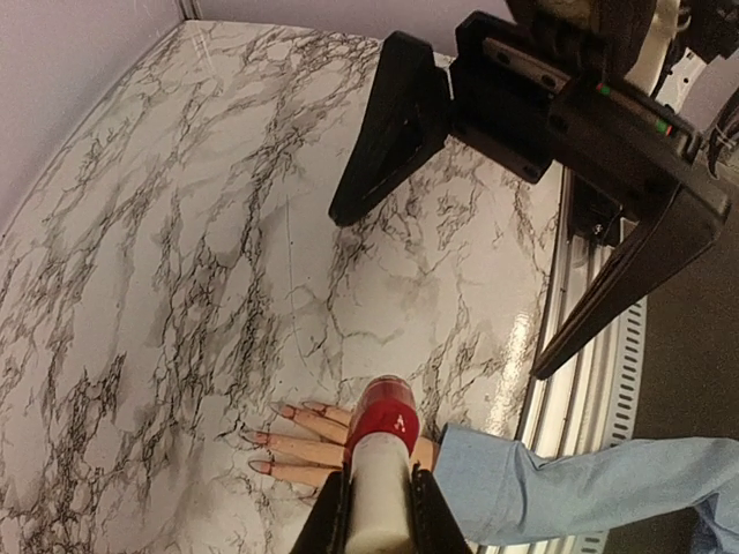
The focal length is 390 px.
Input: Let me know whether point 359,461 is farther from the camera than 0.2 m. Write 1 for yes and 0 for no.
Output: 0
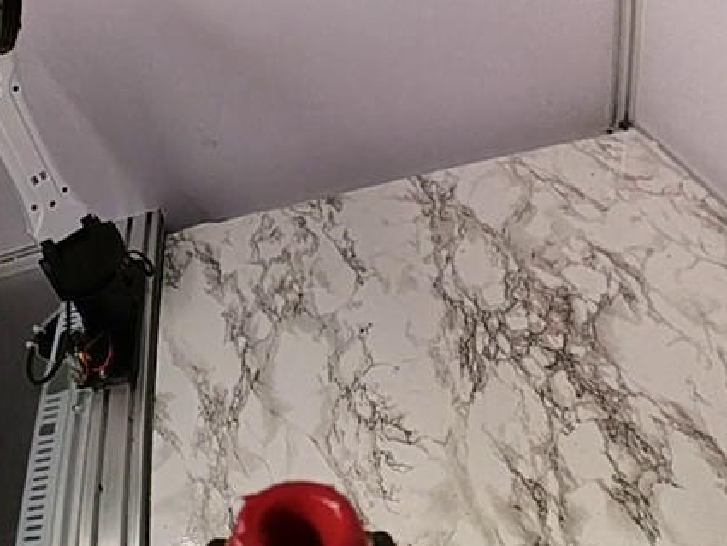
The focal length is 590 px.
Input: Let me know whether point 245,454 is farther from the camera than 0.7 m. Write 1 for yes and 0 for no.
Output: 0
